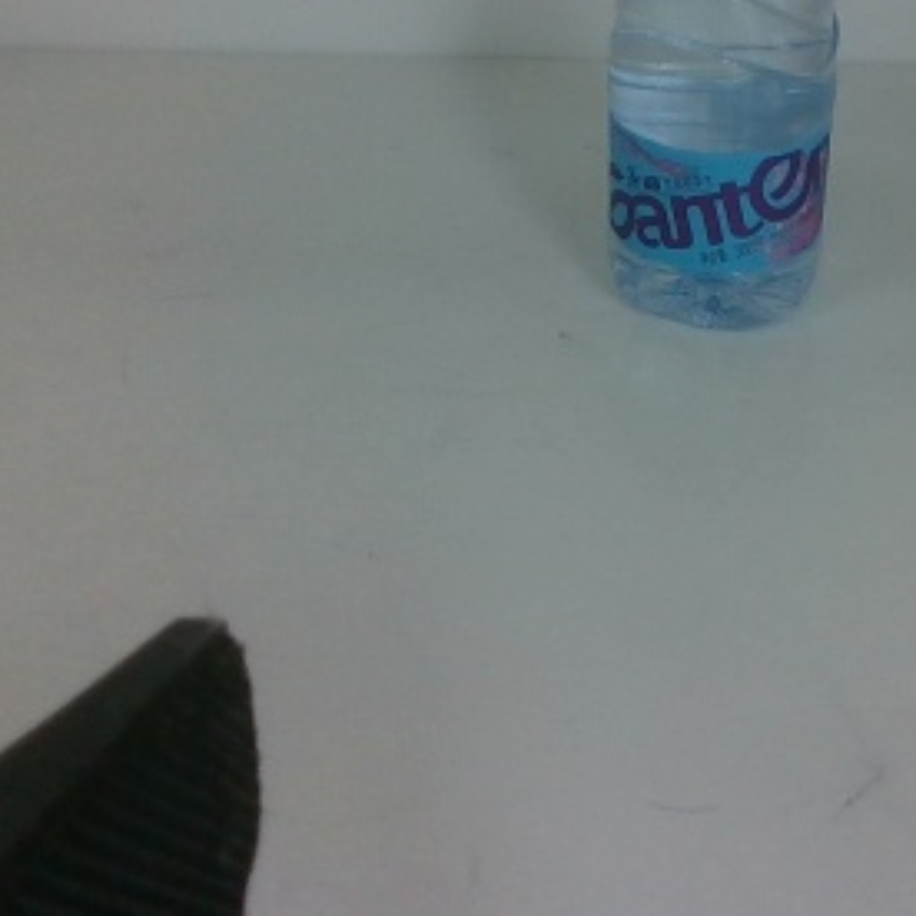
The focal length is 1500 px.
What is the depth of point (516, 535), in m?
0.375
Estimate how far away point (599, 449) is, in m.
0.405
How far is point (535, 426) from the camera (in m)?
0.416
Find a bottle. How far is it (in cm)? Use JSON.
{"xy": [728, 34], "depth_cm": 40.8}
